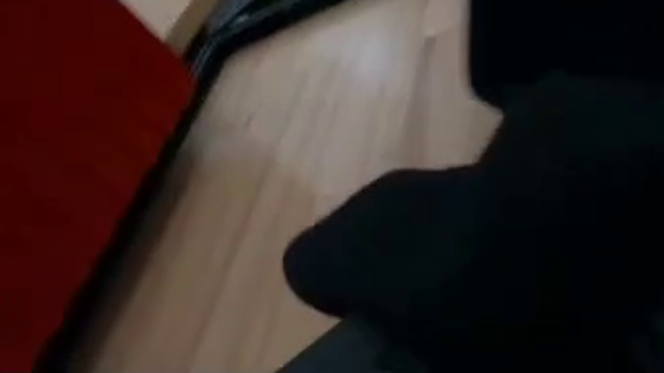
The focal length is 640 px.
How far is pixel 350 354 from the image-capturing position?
0.065 metres

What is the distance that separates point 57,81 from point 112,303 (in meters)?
0.157

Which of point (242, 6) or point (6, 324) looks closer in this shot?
point (6, 324)

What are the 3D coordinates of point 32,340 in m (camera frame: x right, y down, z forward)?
(-0.168, 0.087, 0.404)

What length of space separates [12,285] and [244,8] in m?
0.378

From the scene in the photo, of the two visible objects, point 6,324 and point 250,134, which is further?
point 250,134

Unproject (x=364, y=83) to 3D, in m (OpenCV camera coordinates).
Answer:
(0.025, -0.076, 0.470)

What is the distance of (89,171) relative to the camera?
0.452m

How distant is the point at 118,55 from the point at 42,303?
181 millimetres

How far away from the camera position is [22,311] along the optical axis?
403 millimetres

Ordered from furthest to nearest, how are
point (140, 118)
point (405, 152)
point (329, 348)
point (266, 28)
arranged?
point (266, 28), point (140, 118), point (405, 152), point (329, 348)

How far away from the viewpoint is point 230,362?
1.182 feet

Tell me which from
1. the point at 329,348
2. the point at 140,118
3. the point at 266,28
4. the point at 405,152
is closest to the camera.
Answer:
the point at 329,348

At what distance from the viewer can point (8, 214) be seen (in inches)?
16.00

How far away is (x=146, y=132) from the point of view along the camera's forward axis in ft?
1.620

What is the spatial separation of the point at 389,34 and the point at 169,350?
0.272 m

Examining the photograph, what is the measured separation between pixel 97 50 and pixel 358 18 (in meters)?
0.206

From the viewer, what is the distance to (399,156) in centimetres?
38.6

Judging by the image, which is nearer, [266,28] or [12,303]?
[12,303]

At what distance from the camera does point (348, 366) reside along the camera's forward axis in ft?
0.204

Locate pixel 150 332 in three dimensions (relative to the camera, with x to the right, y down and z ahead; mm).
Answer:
(-110, 90, 428)

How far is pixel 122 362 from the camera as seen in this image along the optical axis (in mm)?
426

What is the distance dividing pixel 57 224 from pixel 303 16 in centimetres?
30.2
